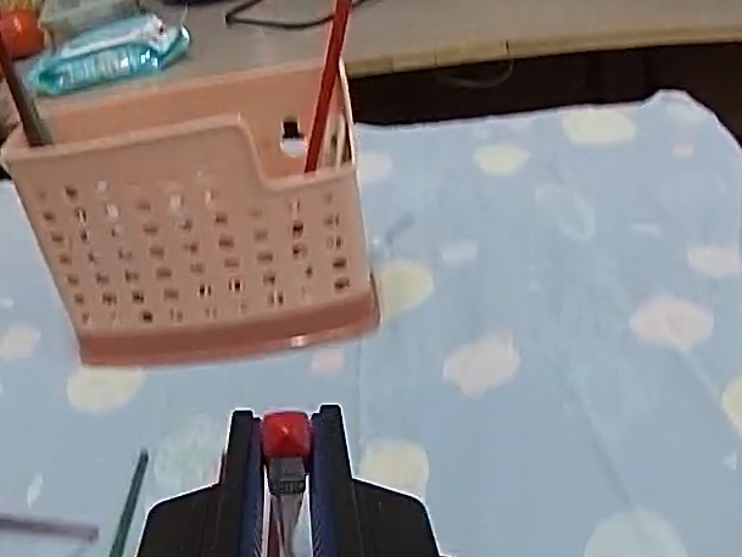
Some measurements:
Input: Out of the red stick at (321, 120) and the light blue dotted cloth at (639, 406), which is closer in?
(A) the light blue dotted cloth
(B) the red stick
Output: (A) the light blue dotted cloth
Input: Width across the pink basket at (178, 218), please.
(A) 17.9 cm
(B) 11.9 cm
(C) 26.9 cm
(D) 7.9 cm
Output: (A) 17.9 cm
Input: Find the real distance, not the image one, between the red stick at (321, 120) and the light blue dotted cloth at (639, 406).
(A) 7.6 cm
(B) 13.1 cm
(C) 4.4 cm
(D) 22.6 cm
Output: (D) 22.6 cm
